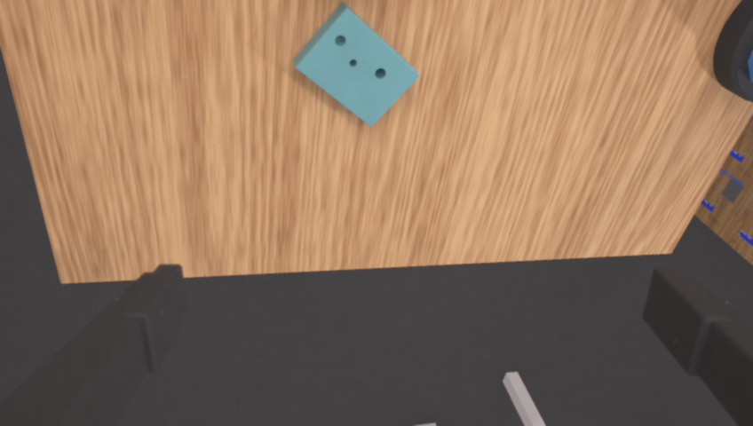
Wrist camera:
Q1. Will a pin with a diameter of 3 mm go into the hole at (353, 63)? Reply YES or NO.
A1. YES.

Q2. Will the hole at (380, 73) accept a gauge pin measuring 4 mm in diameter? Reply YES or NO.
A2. YES.

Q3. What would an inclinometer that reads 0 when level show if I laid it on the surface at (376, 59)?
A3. About 0°.

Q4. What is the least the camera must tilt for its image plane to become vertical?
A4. About 51°.

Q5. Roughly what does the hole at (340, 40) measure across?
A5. About 6 mm.

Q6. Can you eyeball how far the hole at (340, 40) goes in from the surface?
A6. About 5 mm.

